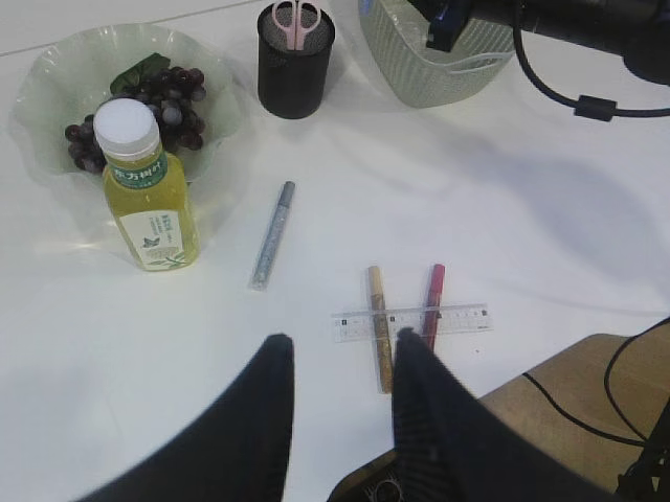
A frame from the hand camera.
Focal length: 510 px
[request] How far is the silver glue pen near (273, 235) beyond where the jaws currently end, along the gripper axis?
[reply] about 40.2 cm
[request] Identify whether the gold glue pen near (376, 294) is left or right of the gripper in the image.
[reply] right
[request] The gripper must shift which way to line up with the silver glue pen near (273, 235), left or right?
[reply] left
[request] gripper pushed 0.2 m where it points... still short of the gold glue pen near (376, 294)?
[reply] yes
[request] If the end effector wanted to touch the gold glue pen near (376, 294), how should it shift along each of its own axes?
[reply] 3.7 cm to the right / 17.6 cm down / 37.2 cm forward
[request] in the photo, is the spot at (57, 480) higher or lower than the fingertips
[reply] lower
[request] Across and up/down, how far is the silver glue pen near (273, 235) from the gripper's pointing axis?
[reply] 7.0 cm to the left / 12.3 cm down
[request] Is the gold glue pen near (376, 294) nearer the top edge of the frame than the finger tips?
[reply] yes
